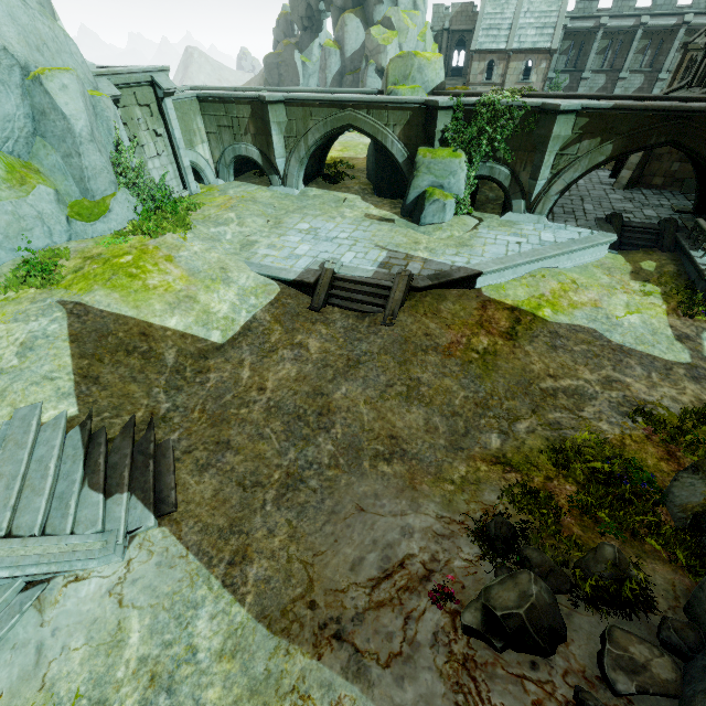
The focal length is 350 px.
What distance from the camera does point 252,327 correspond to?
41.6 feet

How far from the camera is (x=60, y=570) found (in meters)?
6.59

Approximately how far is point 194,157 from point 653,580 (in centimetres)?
2666

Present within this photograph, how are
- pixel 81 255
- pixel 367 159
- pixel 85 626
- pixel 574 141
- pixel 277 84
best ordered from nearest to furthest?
pixel 85 626, pixel 81 255, pixel 574 141, pixel 367 159, pixel 277 84

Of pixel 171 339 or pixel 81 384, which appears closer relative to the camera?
pixel 81 384

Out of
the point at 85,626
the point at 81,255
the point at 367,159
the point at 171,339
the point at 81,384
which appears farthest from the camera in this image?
the point at 367,159

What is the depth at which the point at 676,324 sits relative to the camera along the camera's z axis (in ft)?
43.8

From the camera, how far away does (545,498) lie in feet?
25.1

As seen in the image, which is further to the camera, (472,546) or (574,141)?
(574,141)

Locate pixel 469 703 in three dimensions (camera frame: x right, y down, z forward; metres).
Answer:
(1.52, 4.58, 4.62)

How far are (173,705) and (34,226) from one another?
1580 cm

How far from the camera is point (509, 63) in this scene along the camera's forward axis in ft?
127

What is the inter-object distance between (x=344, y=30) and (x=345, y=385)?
5005cm

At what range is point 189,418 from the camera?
9938mm

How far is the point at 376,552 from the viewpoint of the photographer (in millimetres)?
7109

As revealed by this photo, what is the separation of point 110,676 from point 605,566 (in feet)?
26.6

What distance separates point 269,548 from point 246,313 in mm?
8214

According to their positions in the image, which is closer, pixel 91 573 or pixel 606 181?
pixel 91 573

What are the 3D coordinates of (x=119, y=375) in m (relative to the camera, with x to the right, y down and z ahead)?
(-6.82, 0.66, 10.31)

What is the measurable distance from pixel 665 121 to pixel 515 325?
10968mm

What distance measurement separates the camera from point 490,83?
132ft

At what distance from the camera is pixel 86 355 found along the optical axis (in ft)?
33.7

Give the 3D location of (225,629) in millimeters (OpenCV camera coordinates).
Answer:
(-2212, 4798, 6129)
